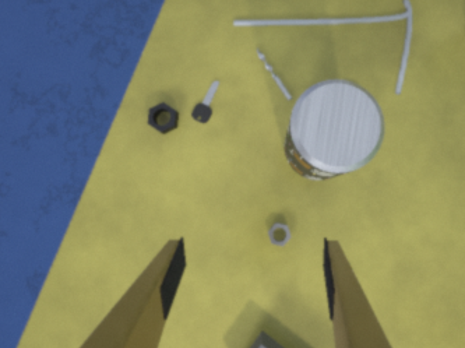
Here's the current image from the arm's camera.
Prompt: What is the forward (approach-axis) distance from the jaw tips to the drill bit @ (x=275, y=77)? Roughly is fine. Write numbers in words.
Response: Twenty-eight centimetres

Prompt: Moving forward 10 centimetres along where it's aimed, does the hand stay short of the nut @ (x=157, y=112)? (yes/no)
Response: Yes

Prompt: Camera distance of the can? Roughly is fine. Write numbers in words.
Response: Twenty-six centimetres

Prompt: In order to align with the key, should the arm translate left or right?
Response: Left

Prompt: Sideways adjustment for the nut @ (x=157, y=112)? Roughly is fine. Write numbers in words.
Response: Left: eleven centimetres

